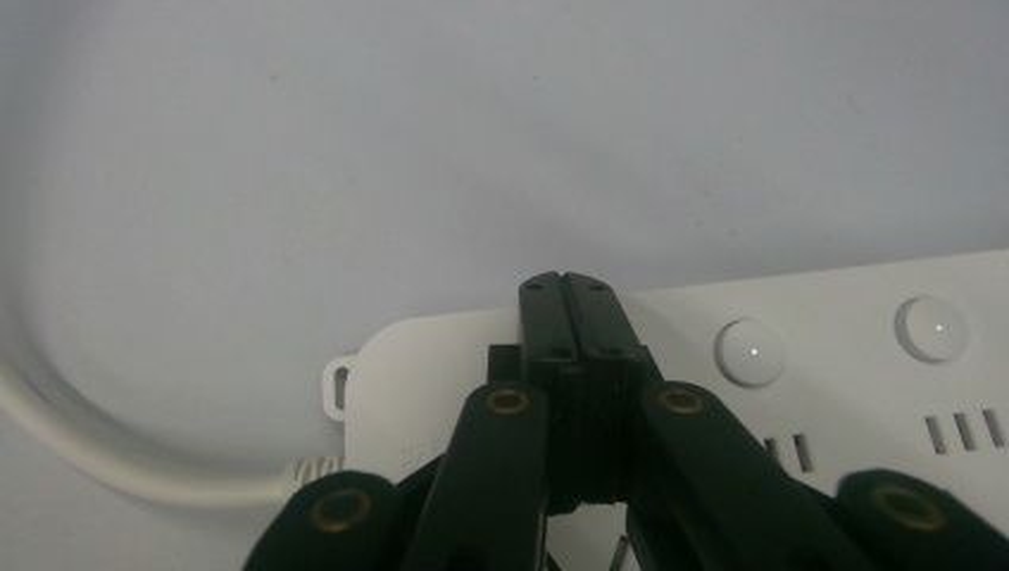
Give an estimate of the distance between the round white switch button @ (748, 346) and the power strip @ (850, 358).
~2.4 cm

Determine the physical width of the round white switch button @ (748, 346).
Best guess: 1.5 cm.

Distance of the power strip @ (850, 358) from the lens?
The power strip @ (850, 358) sits about 11.9 cm away.

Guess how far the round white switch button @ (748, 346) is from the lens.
Approximately 11.9 cm.

